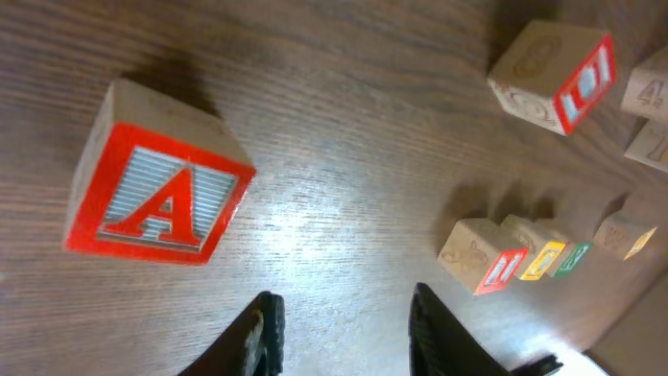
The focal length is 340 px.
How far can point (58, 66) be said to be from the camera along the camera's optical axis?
7.6cm

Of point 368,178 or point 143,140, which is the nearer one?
point 143,140

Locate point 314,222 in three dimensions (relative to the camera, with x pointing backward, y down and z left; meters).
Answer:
(-0.140, 0.014, 0.008)

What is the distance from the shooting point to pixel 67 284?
10.3 centimetres

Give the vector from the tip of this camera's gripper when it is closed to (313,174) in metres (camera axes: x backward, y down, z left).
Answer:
(-0.032, -0.039, 0.007)

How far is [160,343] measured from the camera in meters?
0.13

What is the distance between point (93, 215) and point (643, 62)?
281mm

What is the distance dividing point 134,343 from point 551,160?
24.1 centimetres

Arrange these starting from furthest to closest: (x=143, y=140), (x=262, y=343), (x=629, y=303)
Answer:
(x=629, y=303)
(x=262, y=343)
(x=143, y=140)

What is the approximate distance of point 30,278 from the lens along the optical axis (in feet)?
0.32

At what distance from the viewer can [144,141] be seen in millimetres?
62

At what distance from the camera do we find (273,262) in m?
0.14

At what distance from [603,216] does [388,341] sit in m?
0.25

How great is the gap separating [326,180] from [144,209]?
72mm

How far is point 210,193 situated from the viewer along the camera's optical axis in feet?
0.25

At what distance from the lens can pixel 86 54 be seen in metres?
0.08

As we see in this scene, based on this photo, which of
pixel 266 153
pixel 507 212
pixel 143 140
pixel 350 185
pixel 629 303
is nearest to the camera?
pixel 143 140

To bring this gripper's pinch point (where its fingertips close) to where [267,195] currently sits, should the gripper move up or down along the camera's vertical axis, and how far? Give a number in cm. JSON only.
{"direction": "up", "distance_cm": 3.1}

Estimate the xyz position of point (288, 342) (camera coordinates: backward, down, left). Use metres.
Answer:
(-0.176, 0.080, 0.024)

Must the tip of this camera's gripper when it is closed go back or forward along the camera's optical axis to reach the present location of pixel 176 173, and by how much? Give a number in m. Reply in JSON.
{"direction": "back", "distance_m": 0.027}

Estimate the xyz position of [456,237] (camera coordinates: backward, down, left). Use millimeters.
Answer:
(-195, 28, -70)

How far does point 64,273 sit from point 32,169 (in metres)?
0.04

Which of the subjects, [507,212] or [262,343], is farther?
[507,212]

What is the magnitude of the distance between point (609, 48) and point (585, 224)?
0.24 meters

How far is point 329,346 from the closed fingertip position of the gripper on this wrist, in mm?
119

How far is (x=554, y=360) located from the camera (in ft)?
1.96
